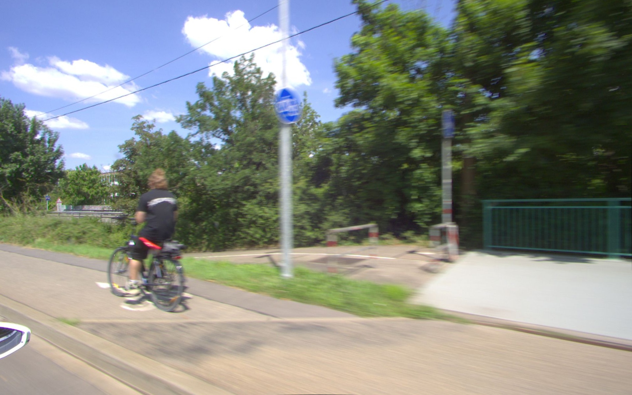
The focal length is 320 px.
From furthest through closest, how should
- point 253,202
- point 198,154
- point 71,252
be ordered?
point 198,154 > point 253,202 > point 71,252

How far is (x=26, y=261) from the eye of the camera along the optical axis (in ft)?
24.5

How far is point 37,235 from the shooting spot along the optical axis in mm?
10527

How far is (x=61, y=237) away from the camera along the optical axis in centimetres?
1053

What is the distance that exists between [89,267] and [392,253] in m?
7.23

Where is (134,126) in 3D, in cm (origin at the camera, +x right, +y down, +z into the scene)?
(-1657, -678, 2949)

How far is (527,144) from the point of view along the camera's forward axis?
733 centimetres

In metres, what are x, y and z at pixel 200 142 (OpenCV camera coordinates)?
(-6.03, -3.07, 16.85)

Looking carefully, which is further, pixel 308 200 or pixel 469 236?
pixel 308 200

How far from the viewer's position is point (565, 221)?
8.41 m

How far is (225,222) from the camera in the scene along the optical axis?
15.7 meters

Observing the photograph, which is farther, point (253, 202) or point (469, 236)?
point (253, 202)

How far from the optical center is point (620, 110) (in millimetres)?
6506

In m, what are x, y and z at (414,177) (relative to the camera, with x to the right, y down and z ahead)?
(3.09, -0.79, 10.12)

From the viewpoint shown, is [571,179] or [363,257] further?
[571,179]

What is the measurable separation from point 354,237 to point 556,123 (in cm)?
636

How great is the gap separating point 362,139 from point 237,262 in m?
5.18

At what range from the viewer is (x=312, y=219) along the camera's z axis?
1221 cm

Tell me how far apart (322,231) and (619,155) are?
334 inches

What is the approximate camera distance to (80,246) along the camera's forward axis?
375 inches

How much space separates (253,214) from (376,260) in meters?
7.79

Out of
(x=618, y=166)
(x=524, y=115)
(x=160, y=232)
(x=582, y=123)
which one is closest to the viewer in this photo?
(x=160, y=232)

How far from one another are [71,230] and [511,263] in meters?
13.0
